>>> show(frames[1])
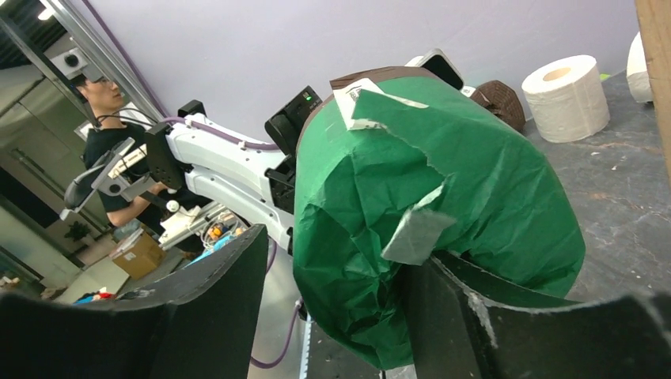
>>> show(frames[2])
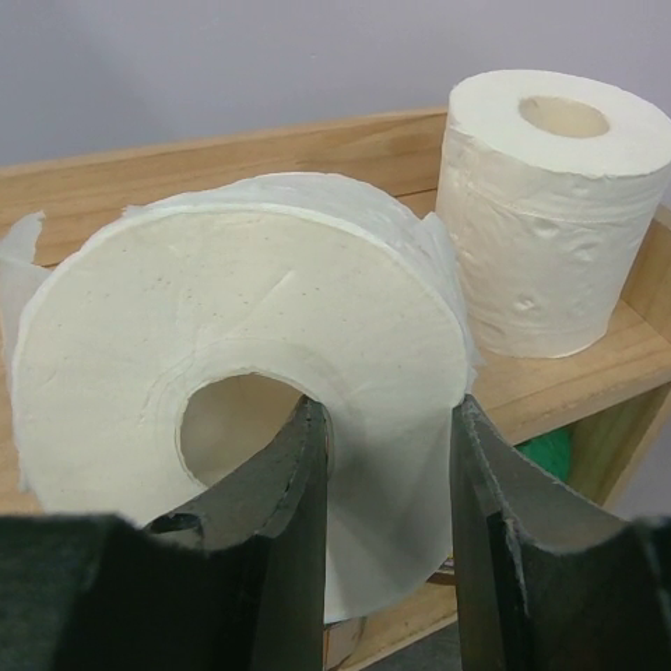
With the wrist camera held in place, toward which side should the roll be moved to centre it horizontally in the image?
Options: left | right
left
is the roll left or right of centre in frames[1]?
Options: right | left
right
